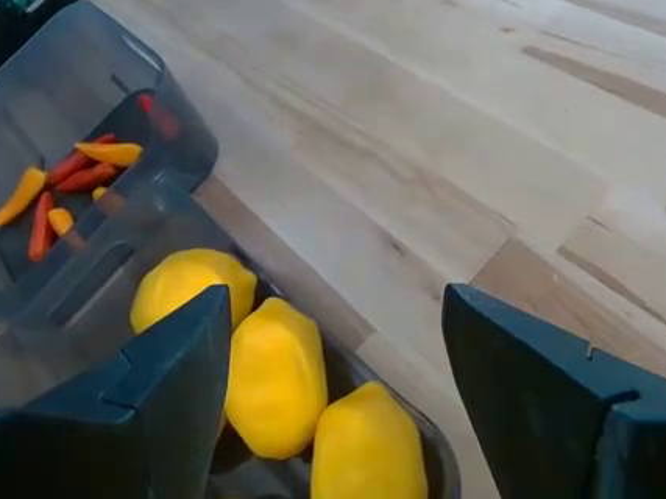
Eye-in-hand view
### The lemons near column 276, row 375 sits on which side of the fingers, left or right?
Left.

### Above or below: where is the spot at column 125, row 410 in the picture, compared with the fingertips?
Below.

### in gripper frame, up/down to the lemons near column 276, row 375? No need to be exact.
8 centimeters down.

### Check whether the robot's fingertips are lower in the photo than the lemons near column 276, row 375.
No.

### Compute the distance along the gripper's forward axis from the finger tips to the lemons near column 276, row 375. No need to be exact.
Around 9 centimeters.

